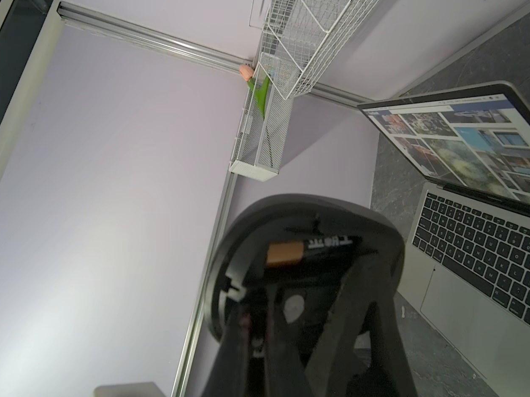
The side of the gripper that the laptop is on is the right.
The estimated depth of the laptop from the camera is 35.9 cm.
